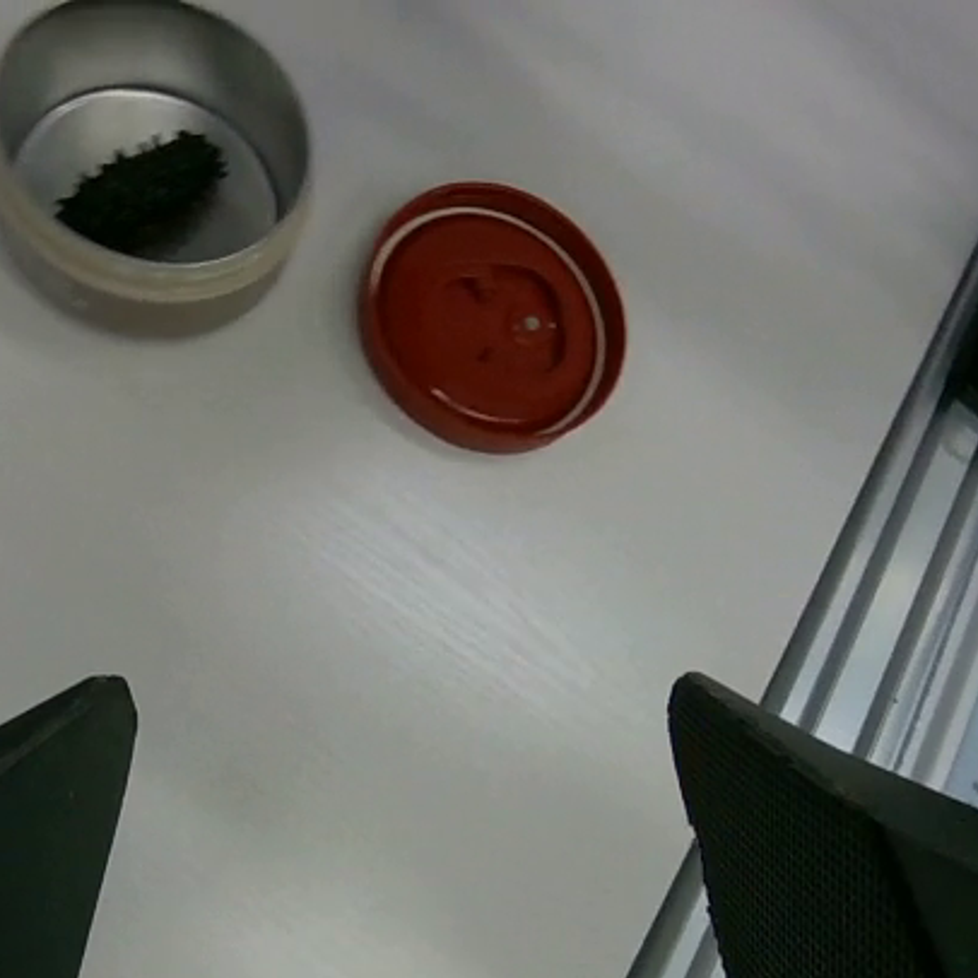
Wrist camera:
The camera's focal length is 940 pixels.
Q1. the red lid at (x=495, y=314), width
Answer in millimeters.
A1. 116 mm

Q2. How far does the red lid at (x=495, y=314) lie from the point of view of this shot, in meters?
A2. 0.402 m

